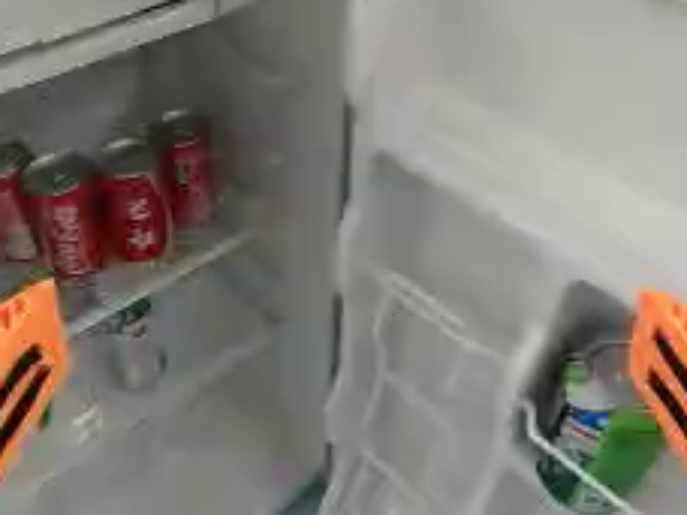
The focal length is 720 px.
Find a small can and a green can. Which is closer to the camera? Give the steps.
Small can: at (61, 182), depth ≈ 58.5 cm
Green can: at (604, 426), depth ≈ 41.0 cm
Compare the depths: 41.0 < 58.5
Closer to the camera: green can
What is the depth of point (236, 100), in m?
0.67
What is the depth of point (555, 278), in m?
0.40
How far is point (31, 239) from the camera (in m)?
0.63
